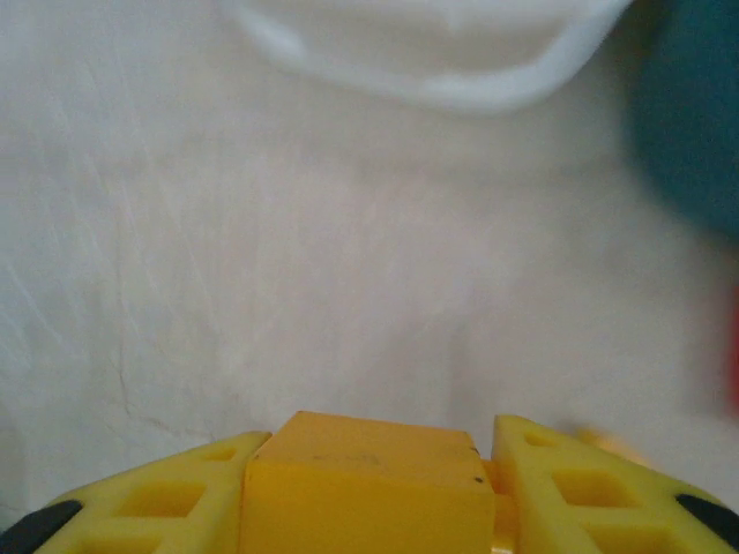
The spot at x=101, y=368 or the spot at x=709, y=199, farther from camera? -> The spot at x=101, y=368
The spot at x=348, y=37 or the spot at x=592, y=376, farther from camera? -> The spot at x=348, y=37
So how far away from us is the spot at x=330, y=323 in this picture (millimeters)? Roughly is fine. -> About 168 mm
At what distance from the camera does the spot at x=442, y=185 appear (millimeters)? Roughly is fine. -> About 171 mm
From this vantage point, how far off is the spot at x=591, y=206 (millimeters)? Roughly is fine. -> About 163 mm
